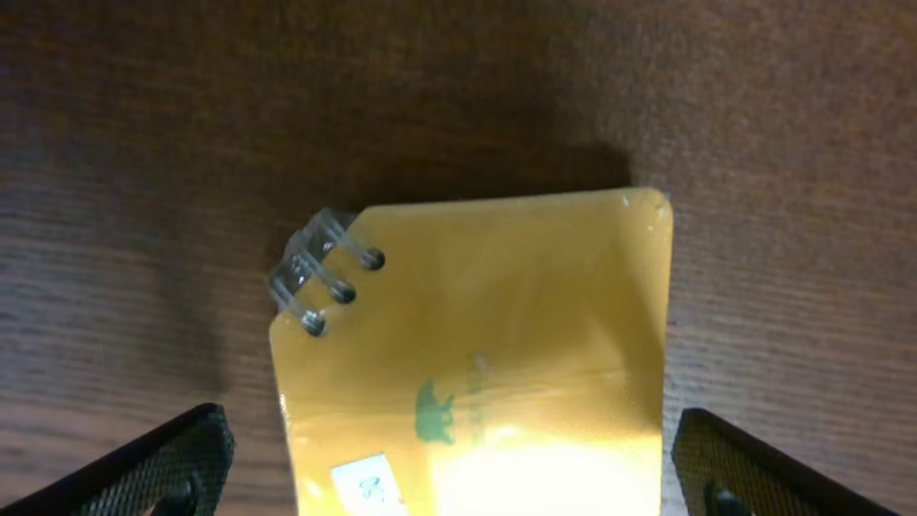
1. Where is the yellow notepad seen at x=469, y=389 vertically relative to where my hand is pointing, in the wrist camera image? (Unit: mm) No need to be exact. Don't use digits.
Up by nine millimetres.
2. How far to the left or right of where the gripper is pointing is the yellow notepad seen at x=469, y=389? (Unit: mm) No need to be exact. Don't use digits.
Right by three millimetres.
